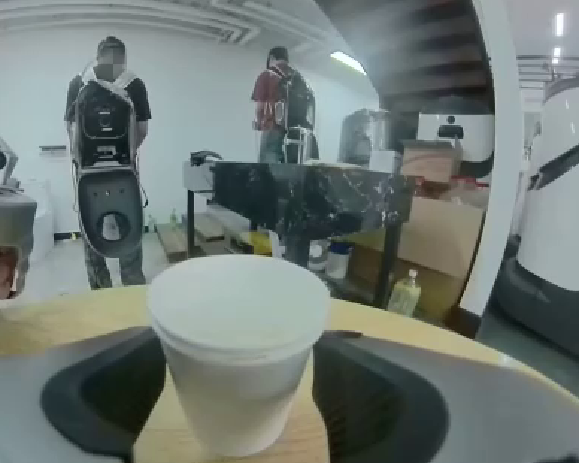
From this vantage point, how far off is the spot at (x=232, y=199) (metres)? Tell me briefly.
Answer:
Estimated at 0.66 meters.
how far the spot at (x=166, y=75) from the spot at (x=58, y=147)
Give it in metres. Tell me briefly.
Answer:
About 1.49 meters.
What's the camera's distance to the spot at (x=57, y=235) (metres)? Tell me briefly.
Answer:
1.71 meters.
